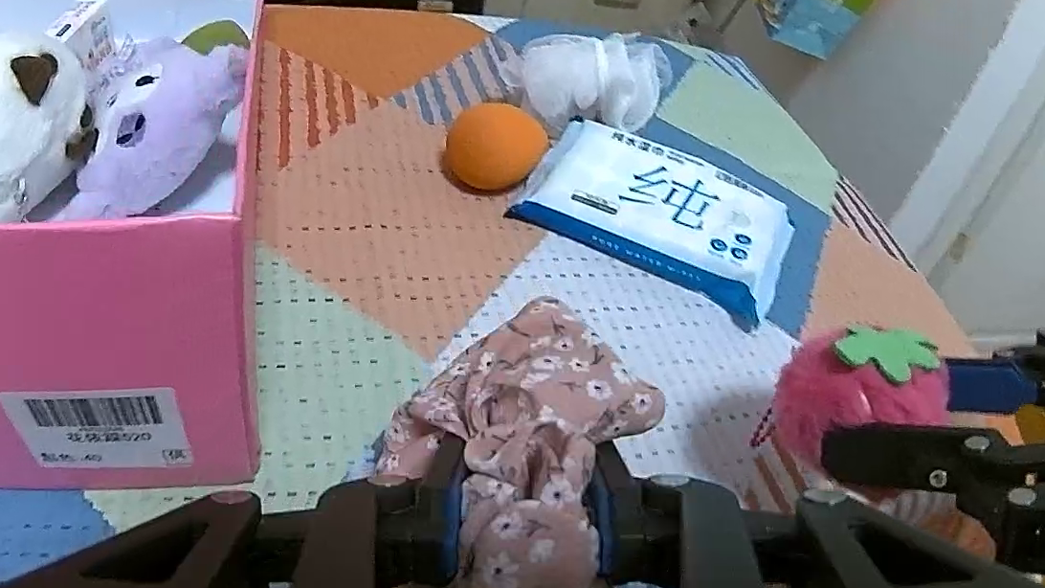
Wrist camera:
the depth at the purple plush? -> 9.6 in
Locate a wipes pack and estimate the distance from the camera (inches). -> (655, 202), 12.9 in
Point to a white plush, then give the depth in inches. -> (2, 127), 8.0 in
